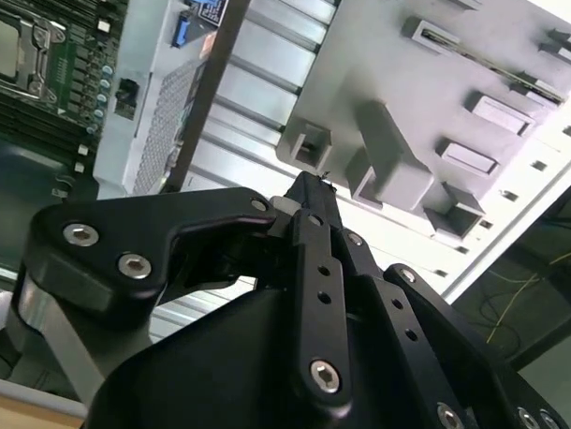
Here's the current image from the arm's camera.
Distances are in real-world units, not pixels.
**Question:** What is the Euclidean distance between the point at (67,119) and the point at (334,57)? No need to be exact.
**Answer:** 25 cm.

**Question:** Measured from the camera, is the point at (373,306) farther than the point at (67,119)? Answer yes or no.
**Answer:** No.

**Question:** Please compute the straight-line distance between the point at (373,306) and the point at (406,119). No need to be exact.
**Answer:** 29 cm.

